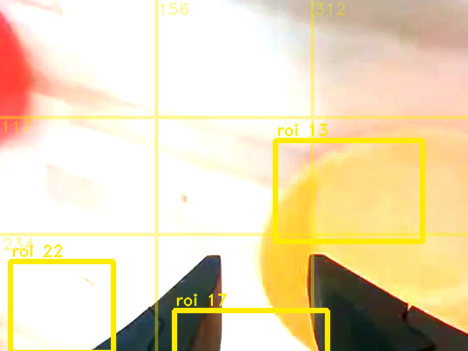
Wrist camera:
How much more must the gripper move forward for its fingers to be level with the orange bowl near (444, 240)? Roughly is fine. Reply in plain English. About 3 inches.
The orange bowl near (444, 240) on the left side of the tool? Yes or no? No.
